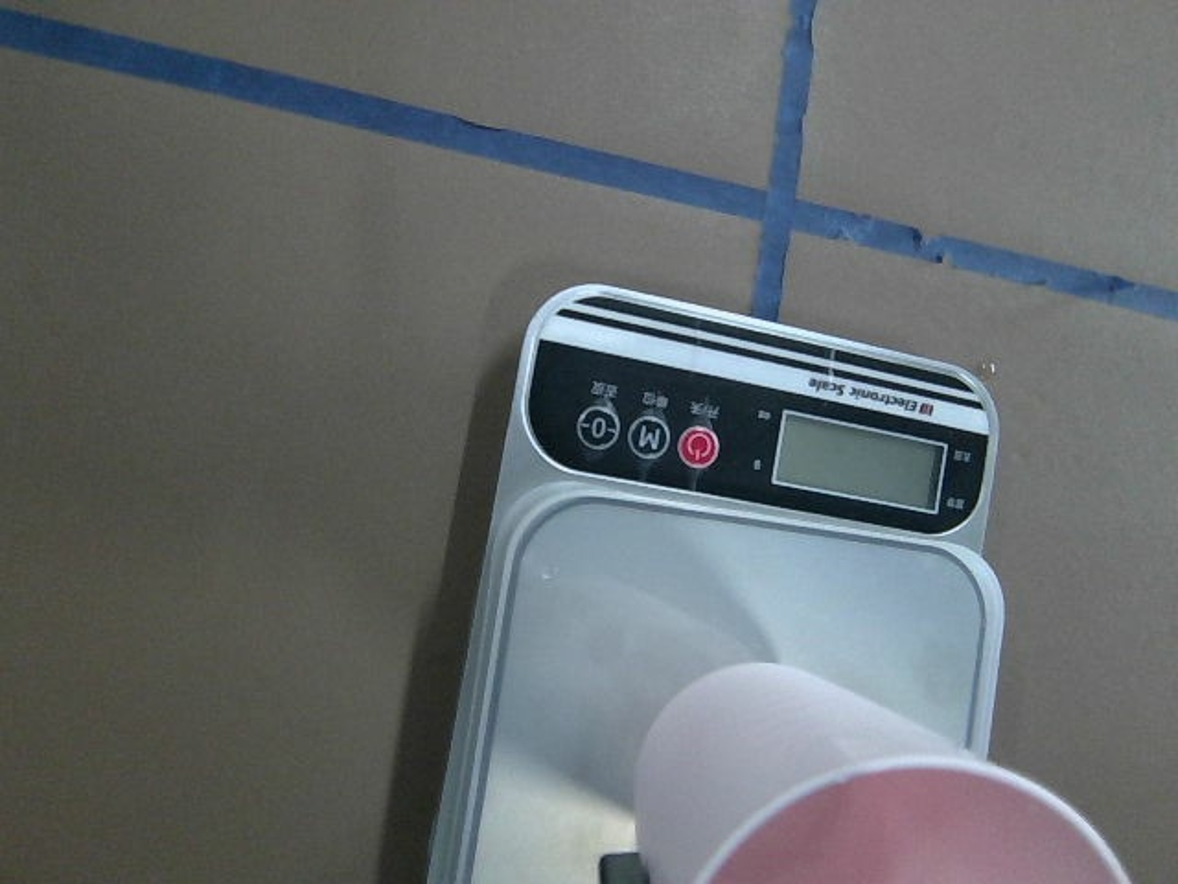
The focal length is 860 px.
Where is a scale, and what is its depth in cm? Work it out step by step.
Location: (733, 488)
Edge pixels: (482, 578), (996, 672)
Span in pixels = √((996 − 482)² + (672 − 578)²) = 523 px
True span ≈ 14.8 cm
Distance = focal length × true span / span in pixels = 860 × 14.8 / 523 = 24.3 cm
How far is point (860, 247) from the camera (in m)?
0.27
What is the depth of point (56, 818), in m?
0.21
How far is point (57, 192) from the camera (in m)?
0.21
